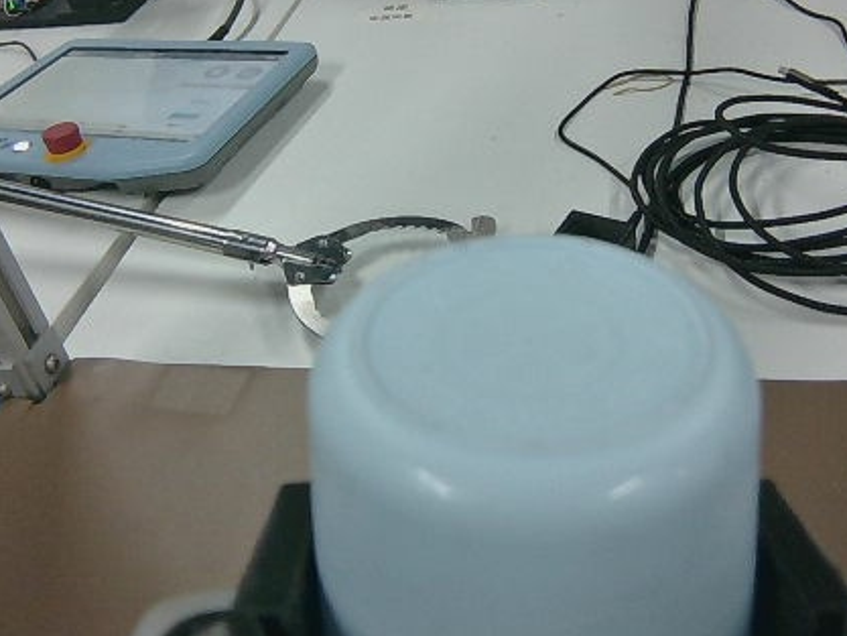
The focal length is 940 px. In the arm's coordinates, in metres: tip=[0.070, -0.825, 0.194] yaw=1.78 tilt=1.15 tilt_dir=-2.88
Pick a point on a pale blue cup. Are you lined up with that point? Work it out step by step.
Pale blue cup: pixel (533, 454)
Going straight down, the gripper lands at: (524, 527)
Error right in the picture ≈ 0.005 m
Error up in the picture ≈ -0.035 m (as if seen from straight overhead; perspective puts the point's pixel above the landing spot)
Picture right, in the arm's axes = (cos(yaw), sin(yaw)) = (cos(1.78), sin(1.78)) = (-0.208, 0.978)
Picture up, in the arm's axes = (-sin(yaw), cos(yaw)) = (-0.978, -0.208)
Move = error right × picture right + error up × picture up = 0.005 × (-0.208, 0.978) + (-0.035) × (-0.978, -0.208) = (0.033, 0.012) m
New position = tip + move = (0.070, -0.825) + (0.033, 0.012) = (0.103, -0.813) m
Length of the move = √(0.033² + 0.012²) = 0.035 m
Lined up (within 0.02 m)? 0.035 ≥ 0.02, so no
